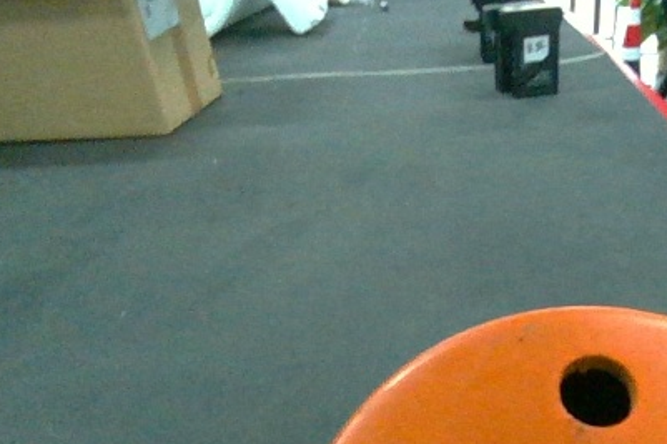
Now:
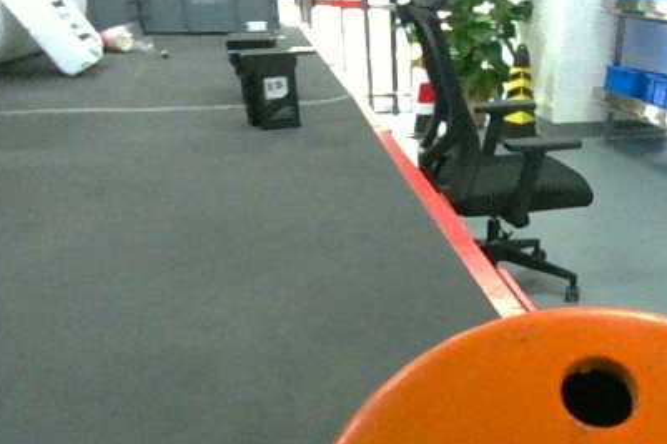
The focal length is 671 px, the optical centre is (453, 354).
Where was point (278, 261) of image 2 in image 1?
[594, 290]
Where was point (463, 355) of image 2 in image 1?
moved
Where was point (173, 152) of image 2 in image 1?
[426, 127]
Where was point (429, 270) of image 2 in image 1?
out of view
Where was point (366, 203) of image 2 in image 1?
out of view
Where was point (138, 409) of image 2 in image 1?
out of view
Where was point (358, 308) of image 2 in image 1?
out of view
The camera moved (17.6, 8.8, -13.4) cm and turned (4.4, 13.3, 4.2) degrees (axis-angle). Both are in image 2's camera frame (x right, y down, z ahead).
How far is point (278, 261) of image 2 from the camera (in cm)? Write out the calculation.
Same point in image 1: (594, 290)
Lens distortion: small
Without the rotation = (594, 290) rotated by (-4.4, -13.3, -4.2) degrees = (433, 338)
Disparity in x = 433 - 278 = 155 px
Pixels from centre = 433 - 453 = -20 px
Depth = (focal length * move right - pixels from centre * move ahead) / disparity = (671 * 17.6 - (-20) * (-13.4)) / 155 = (11809.6 - 268) / 155 = 11541.6 / 155 = 74.5 cm
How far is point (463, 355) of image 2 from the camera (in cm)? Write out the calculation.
Same point in image 1: it moved, so can't triangulate
Depth by eye ~ 8.1 cm
